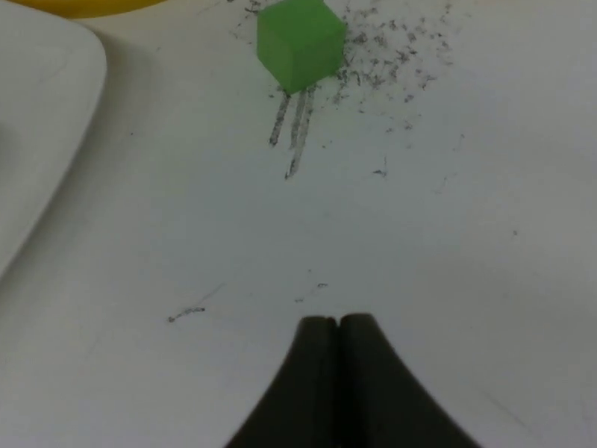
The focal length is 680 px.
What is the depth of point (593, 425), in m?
0.286
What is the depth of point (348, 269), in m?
0.316
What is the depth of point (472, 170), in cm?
34.9
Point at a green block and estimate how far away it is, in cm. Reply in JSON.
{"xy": [301, 30], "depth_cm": 34.6}
